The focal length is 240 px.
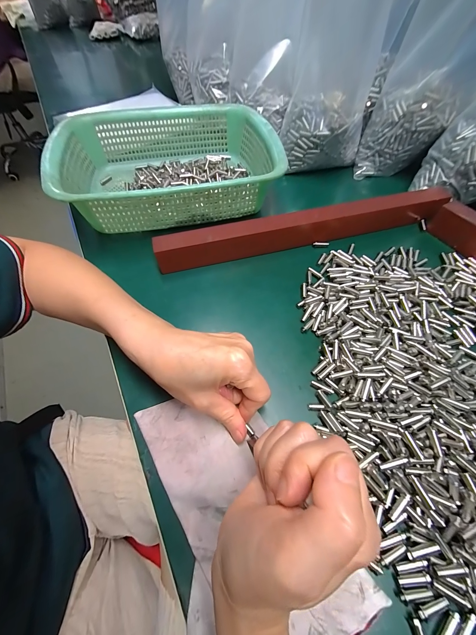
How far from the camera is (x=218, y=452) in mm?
199

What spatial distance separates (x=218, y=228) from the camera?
29.1cm

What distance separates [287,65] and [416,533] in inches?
23.97

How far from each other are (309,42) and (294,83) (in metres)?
0.05

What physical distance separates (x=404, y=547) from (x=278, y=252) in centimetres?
30.0

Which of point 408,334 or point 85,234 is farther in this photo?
point 85,234

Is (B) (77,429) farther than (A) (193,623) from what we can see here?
Yes

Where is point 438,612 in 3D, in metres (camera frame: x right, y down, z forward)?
(0.124, 0.182, 0.149)

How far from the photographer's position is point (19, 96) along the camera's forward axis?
147.7cm

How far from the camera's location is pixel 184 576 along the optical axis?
161mm

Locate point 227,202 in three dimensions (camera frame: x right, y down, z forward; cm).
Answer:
(-1.5, -15.5, 32.5)

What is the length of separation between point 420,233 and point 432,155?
0.12 meters

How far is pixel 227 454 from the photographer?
0.647ft

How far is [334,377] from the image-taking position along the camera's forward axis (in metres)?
0.23

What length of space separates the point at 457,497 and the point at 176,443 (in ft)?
0.69

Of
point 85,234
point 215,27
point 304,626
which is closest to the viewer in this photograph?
point 304,626

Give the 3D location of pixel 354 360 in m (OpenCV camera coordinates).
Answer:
(0.112, 0.041, 0.231)

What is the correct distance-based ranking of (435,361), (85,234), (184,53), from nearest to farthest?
(435,361) < (85,234) < (184,53)

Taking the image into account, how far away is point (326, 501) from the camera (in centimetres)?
9.4

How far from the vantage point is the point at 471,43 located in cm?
27.8

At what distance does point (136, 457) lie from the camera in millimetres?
324

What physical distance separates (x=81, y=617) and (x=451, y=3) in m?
0.81
